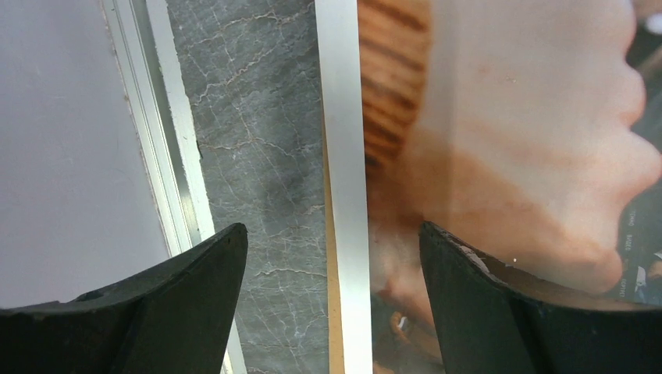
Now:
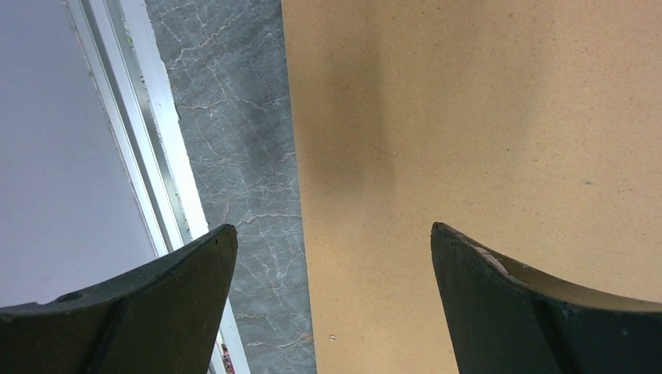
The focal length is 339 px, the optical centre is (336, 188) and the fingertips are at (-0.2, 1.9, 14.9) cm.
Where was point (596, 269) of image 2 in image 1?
out of view
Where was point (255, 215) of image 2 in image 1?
[275, 267]
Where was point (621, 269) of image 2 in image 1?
out of view
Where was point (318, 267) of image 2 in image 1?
[340, 332]
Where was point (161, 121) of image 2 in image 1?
[186, 155]
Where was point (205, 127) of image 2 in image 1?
[227, 169]
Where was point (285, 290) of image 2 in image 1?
[302, 351]
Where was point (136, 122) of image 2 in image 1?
[161, 153]
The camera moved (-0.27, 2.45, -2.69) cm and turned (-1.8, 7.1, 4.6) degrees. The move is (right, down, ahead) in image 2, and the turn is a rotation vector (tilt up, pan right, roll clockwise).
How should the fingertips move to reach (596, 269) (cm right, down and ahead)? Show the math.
Same point in image 1: out of view, so can't triangulate
Estimated depth ≈ 19.3 cm
Right of the camera ≈ 15.0 cm
Down from the camera ≈ 4.7 cm
From the fingertips = (right, down, depth) − fingertips = (15.0, 4.7, 19.3) − (-0.2, 1.9, 14.9) = (15.2, 2.8, 4.4) cm
Between the fingers? no
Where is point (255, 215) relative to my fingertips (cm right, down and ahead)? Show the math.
Same point in image 1: (275, 267)
Lens distortion: small
Without the rotation = (275, 267) rotated by (1.8, -7.1, -4.6) degrees = (237, 264)
Disparity in y = 264 − 215 = 49 px
Pixels from centre = 264 − 188 = 76 px
Depth = (focal length × move down − pixels from centre × move ahead) ÷ disparity = (339 × 2.45 − 76 × (-2.69)) ÷ 49 = (830.55 − (-204.44)) ÷ 49 = 1034.99 ÷ 49 = 21.1 cm
Right of the camera = (x − centre x) × depth ÷ focal length = (255 − 336) × 21.1 ÷ 339 = -5.0 cm
Down from the camera = (y − centre y) × depth ÷ focal length = (215 − 188) × 21.1 ÷ 339 = 1.7 cm
From the fingertips = (right, down, depth) − fingertips = (-5.0, 1.7, 21.1) − (-0.2, 1.9, 14.9) = (-4.8, -0.2, 6.2) cm
Between the fingers? no
